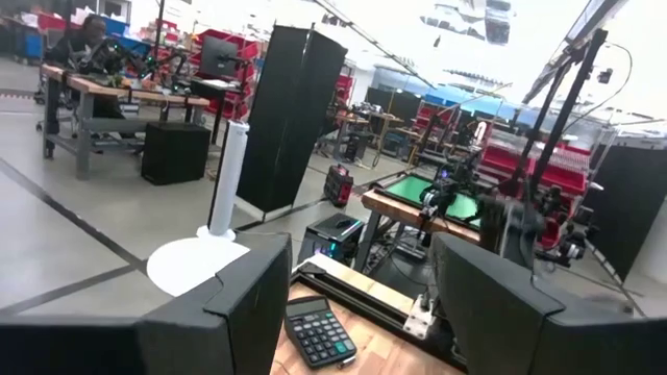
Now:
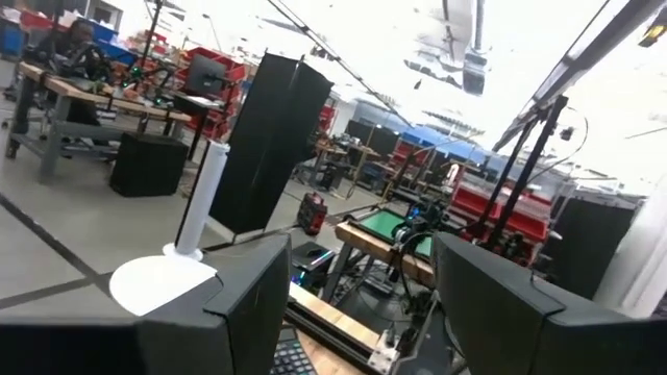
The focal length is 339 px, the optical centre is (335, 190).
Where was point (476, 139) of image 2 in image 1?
[503, 92]
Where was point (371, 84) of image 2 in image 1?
[387, 47]
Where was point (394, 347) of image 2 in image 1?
[429, 311]
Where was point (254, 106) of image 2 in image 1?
[269, 83]
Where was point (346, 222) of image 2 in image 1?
[372, 190]
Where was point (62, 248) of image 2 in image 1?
[105, 239]
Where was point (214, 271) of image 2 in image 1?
[246, 250]
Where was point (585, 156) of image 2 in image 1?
[626, 99]
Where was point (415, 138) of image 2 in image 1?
[438, 99]
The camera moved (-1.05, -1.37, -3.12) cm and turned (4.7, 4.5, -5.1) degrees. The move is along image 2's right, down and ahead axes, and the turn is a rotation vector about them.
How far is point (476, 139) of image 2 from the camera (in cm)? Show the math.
Same point in image 1: (503, 92)
Lens distortion: small
With the camera's turn undone = (503, 92) rotated by (-4.7, -4.5, 5.1) degrees = (475, 138)
Shift in x = 475 − 476 = -1 px, too small to triangulate
Estimated depth ≈ 517.5 cm
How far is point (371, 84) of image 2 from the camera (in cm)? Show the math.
Same point in image 1: (387, 47)
Lens distortion: small
With the camera's turn undone = (387, 47) rotated by (-4.7, -4.5, 5.1) degrees = (370, 84)
Shift in x = 370 − 371 = -1 px, too small to triangulate
Estimated depth ≈ 566.5 cm
